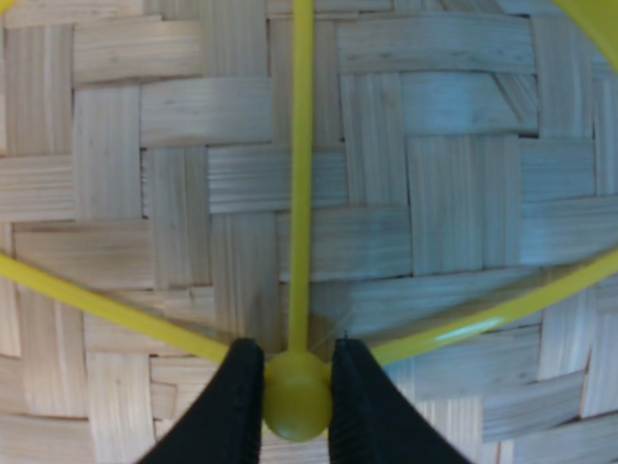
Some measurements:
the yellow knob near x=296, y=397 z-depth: 10 centimeters
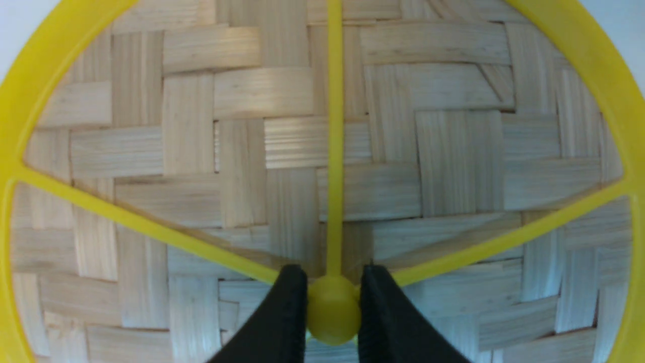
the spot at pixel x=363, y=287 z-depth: 11 centimeters
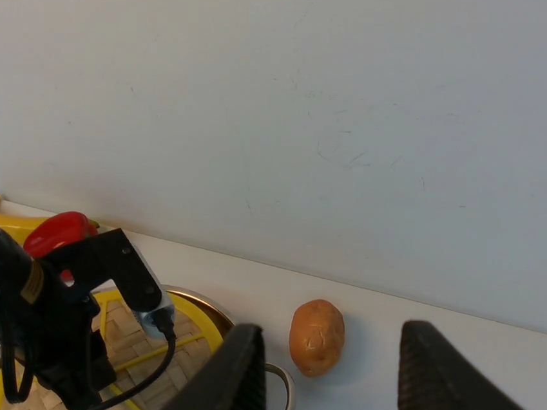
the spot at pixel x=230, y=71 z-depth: 61 centimeters
